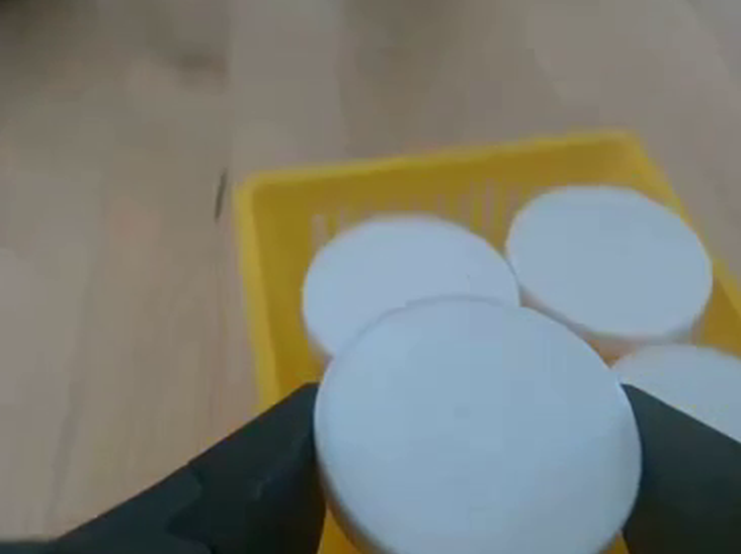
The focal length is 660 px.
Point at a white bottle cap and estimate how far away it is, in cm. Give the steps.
Pixel: (401, 261)
Edge pixels: (303, 301), (492, 248)
Apparent span = √((492 − 303)² + (301 − 248)²) = 196 px
Physical span ≈ 4.3 cm
Depth = focal length × physical span / apparent span = 660 × 4.3 / 196 = 14.5 cm
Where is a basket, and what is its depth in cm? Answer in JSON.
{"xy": [470, 185], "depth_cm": 18.3}
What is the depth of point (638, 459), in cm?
8.6
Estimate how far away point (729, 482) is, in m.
0.071
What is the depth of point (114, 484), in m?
0.176
